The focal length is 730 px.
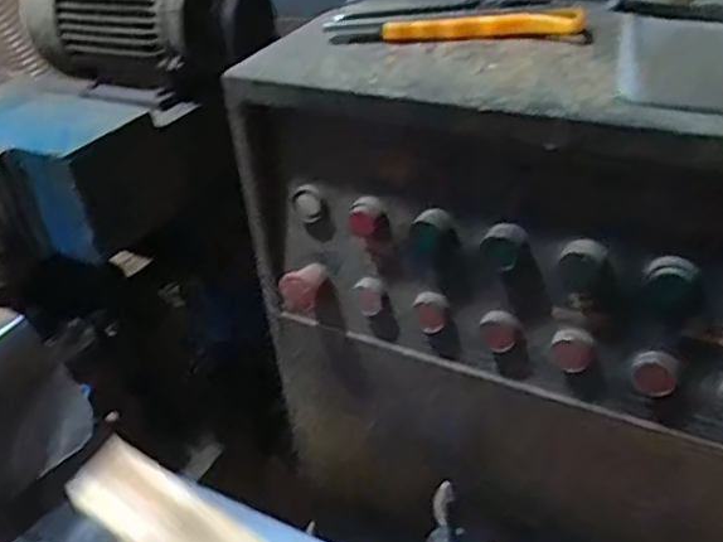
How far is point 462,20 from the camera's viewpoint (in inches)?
21.74

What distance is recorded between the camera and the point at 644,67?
1.351ft

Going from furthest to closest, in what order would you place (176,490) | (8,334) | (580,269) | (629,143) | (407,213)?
(8,334) → (176,490) → (407,213) → (580,269) → (629,143)

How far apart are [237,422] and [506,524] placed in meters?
0.545

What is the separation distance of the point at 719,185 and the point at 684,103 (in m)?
0.050

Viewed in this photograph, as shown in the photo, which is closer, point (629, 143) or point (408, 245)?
point (629, 143)

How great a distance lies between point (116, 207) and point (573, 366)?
71.3 cm

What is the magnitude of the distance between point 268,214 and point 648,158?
0.993ft

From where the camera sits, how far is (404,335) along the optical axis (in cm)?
60.8

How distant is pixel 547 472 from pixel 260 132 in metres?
0.354

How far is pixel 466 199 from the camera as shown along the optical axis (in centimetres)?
53.3

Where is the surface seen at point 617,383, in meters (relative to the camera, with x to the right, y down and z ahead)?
(0.180, 0.079, 0.522)

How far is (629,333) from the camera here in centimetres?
50.3

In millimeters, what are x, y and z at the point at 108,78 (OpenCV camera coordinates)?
(-331, -252, 941)

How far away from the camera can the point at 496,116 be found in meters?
0.453

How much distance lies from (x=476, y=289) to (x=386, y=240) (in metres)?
0.083

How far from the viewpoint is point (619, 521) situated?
58.5cm

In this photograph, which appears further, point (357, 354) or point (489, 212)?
point (357, 354)

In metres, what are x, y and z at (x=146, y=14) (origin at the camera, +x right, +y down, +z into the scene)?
(-0.259, -0.309, 0.865)

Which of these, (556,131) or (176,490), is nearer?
(556,131)

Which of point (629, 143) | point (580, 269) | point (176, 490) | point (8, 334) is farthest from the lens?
point (8, 334)

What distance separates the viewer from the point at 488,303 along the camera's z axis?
1.781 feet

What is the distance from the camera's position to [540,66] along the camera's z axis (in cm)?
48.5
